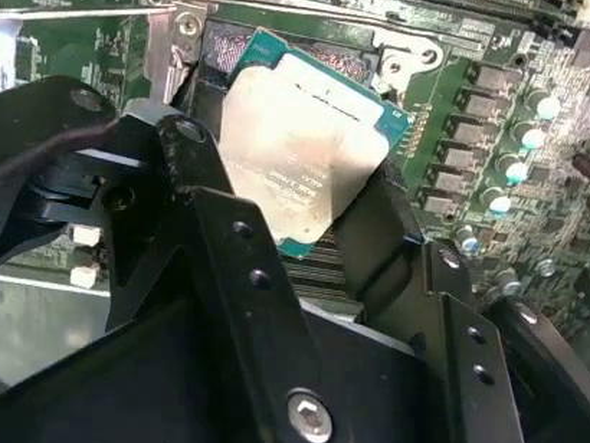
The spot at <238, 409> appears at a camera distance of 0.07 m.
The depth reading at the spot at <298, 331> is 0.08 m.
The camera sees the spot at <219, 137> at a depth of 0.14 m.
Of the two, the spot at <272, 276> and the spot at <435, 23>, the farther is the spot at <435, 23>.
